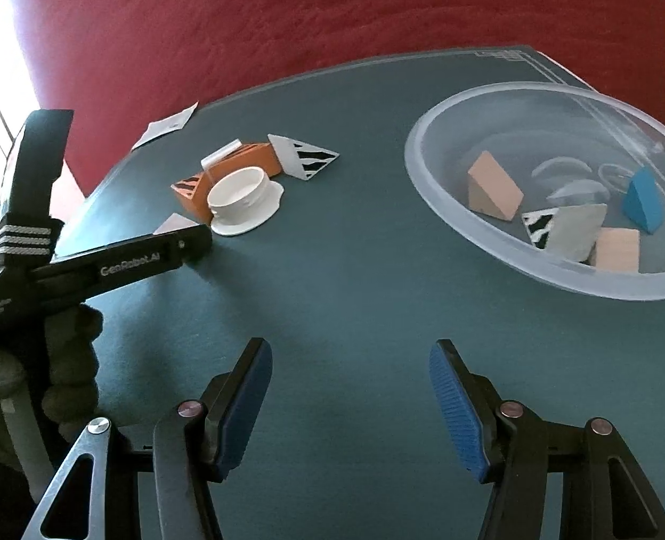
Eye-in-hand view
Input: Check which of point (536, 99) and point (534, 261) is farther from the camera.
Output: Point (536, 99) is the more distant one.
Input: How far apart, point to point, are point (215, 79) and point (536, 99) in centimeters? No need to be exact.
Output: They're about 60 cm apart.
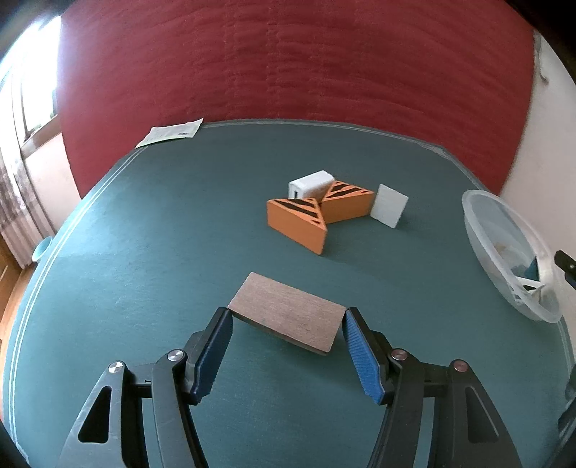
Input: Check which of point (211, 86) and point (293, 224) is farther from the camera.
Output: Point (211, 86) is the more distant one.
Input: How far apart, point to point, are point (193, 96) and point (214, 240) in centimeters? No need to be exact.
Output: They're about 47 cm apart.
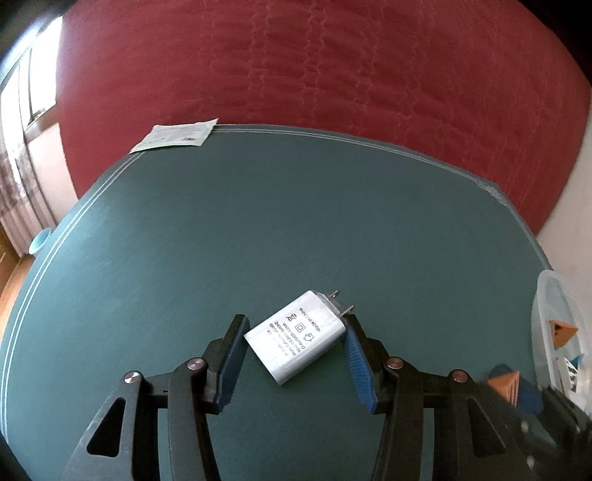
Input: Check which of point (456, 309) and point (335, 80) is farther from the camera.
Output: Point (335, 80) is the more distant one.
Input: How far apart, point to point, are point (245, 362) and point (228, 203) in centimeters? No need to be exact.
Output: They're about 16 cm apart.
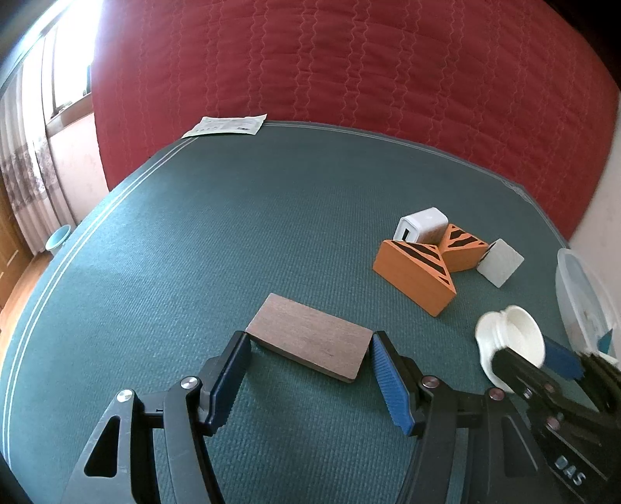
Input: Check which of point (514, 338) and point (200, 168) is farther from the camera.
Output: Point (200, 168) is the more distant one.
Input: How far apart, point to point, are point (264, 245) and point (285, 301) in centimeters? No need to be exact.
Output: They're about 7 cm apart.
